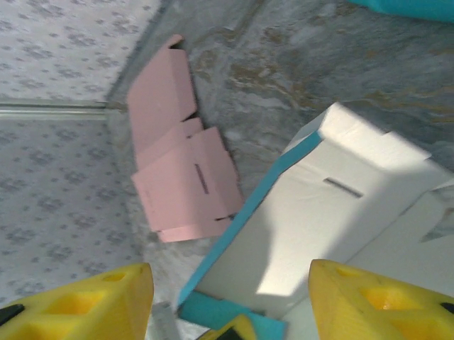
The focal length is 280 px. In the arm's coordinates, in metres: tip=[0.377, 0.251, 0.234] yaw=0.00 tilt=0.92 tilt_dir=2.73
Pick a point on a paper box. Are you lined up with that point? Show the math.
Paper box: pixel (345, 187)
Where the gripper would land if it went straight down: (422, 191)
Gap right in the picture ≈ -0.038 m
Gap up in the picture ≈ 0.005 m
Picture right, in the arm's axes = (cos(yaw), sin(yaw)) = (cos(0.00), sin(0.00)) = (1.000, 0.000)
Picture up, in the arm's axes = (-sin(yaw), cos(yaw)) = (0.000, 1.000)
Move = gap right * picture right + gap up * picture up = -0.038 * (1.000, 0.000) + 0.005 * (0.000, 1.000) = (-0.038, 0.005) m
Target = tip + move = (0.377, 0.251) + (-0.038, 0.005) = (0.339, 0.256) m
Distance to move = sqrt((-0.038)^2 + 0.005^2) = 0.038 m
Lined up (within 0.02 m)? 0.038 >= 0.02, so no
